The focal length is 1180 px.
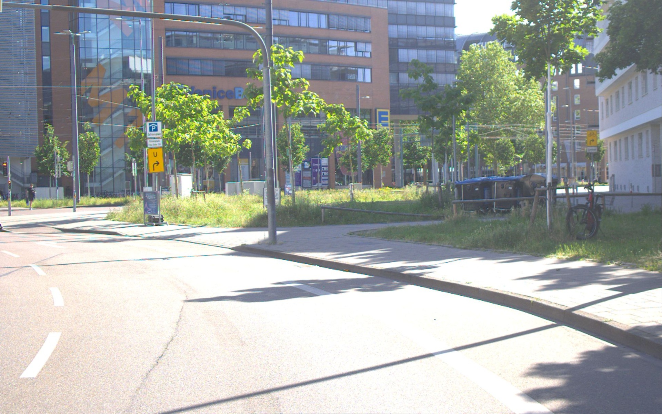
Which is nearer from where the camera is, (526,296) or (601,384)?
(601,384)

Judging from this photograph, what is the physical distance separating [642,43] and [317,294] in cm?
2173

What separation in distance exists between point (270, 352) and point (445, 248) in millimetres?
13231

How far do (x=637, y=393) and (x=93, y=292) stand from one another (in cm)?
1034

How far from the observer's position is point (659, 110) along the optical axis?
59.8 metres

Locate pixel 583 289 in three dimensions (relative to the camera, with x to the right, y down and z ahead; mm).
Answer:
(3078, 1044, 14267)

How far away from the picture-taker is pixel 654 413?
26.0ft

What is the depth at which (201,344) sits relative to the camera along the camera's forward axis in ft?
37.1

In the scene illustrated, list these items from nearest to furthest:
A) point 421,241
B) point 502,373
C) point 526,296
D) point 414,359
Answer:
1. point 502,373
2. point 414,359
3. point 526,296
4. point 421,241

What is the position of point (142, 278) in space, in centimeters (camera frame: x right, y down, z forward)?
(-310, 125, 1965)

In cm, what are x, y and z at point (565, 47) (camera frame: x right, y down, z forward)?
(463, -302, 2313)

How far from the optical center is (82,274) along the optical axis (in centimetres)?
2059

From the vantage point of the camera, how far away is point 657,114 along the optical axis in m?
60.4

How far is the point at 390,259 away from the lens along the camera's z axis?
2160 centimetres

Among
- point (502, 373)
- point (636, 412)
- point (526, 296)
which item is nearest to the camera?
point (636, 412)

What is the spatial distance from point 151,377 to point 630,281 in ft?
25.4

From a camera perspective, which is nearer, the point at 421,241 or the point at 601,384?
the point at 601,384

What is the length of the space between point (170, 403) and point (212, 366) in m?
1.45

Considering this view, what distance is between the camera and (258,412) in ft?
26.1

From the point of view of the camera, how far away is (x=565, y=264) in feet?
58.8

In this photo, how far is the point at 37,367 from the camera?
9.91m

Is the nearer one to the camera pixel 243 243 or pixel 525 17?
pixel 525 17

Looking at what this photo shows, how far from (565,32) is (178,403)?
17.2 meters
